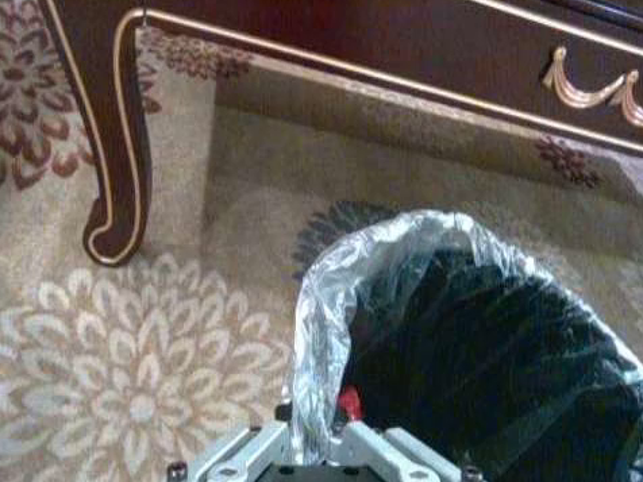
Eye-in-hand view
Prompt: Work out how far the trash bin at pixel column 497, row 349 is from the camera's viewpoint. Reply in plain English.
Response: From where the picture was taken, the trash bin at pixel column 497, row 349 is about 28.6 centimetres away.

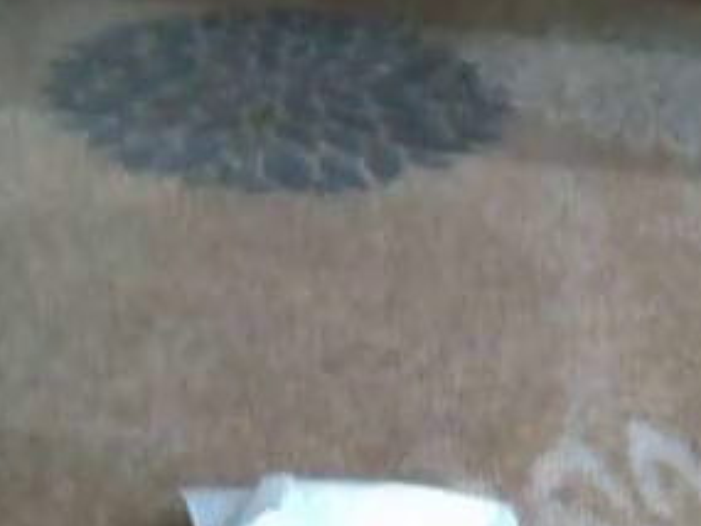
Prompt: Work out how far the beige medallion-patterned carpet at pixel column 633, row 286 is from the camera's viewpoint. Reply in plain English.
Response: From where the picture was taken, the beige medallion-patterned carpet at pixel column 633, row 286 is about 42.8 centimetres away.

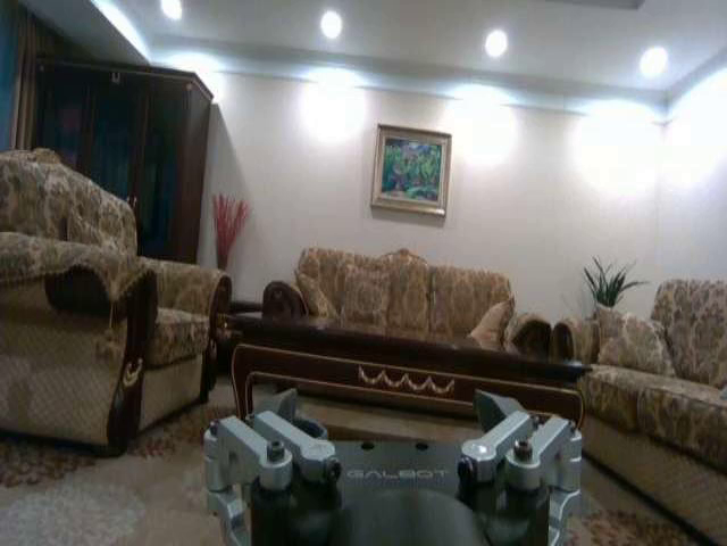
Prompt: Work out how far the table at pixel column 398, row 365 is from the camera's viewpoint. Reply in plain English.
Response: From where the picture was taken, the table at pixel column 398, row 365 is about 171.3 centimetres away.

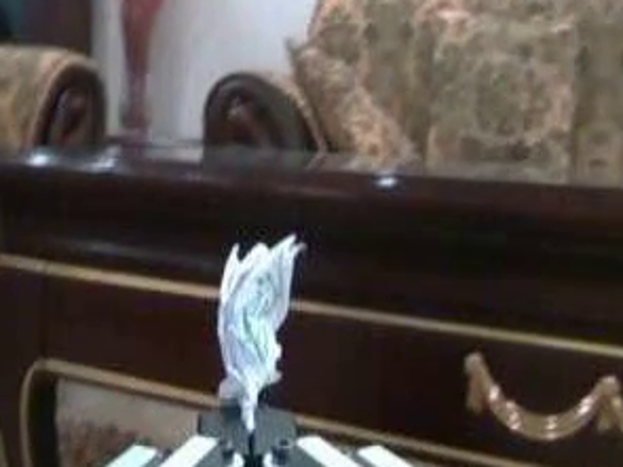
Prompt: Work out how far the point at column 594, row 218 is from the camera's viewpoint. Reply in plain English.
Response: From where the picture was taken, the point at column 594, row 218 is about 60.5 centimetres away.

